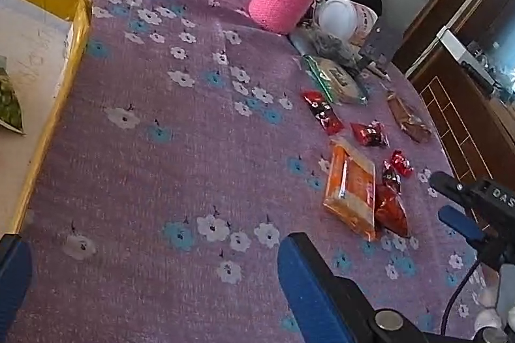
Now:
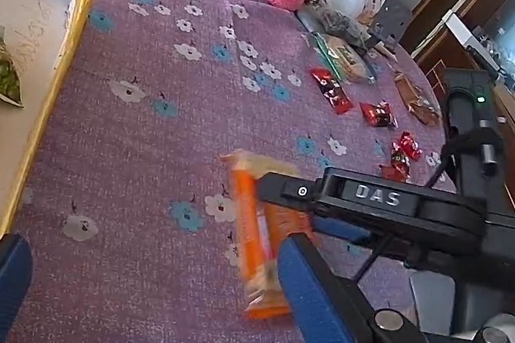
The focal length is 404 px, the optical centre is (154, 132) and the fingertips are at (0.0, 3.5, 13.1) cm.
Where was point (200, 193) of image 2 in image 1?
[192, 215]
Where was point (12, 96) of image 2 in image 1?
[14, 123]
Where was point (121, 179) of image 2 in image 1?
[117, 201]
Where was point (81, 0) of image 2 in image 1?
[79, 31]
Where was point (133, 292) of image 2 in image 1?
[129, 306]
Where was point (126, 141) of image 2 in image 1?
[122, 165]
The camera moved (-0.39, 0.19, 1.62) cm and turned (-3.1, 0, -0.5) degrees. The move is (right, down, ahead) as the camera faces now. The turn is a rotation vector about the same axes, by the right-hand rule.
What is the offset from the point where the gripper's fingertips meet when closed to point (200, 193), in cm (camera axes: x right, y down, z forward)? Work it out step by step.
Match in image 1: (192, 215)
Lens distortion: small
With the camera's turn undone = (192, 215) rotated by (3.1, 0, 0.5) degrees = (191, 193)
Shift in x = 191 − 200 = -9 px, too small to triangulate
Estimated depth ≈ 26.6 cm
Right of the camera = (x − centre x) × depth / focal length = (200 − 154) × 26.6 / 404 = 3.0 cm
Down from the camera = (y − centre y) × depth / focal length = (193 − 132) × 26.6 / 404 = 4.0 cm
From the fingertips = (right, down, depth) − fingertips = (3.0, 4.0, 26.6) − (0.0, 3.5, 13.1) = (3.0, 0.5, 13.5) cm
Between the fingers? no
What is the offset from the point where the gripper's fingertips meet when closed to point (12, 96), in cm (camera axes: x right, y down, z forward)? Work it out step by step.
Match in image 1: (14, 123)
Lens distortion: small
With the camera's turn undone = (14, 123) rotated by (3.1, 0, 0.5) degrees = (14, 100)
Shift in y = 100 − 96 = 4 px, too small to triangulate
Estimated depth ≈ 23.2 cm
Right of the camera ≈ -8.5 cm
Down from the camera ≈ -2.2 cm
From the fingertips = (right, down, depth) − fingertips = (-8.5, -2.2, 23.2) − (0.0, 3.5, 13.1) = (-8.5, -5.7, 10.1) cm
Between the fingers? no
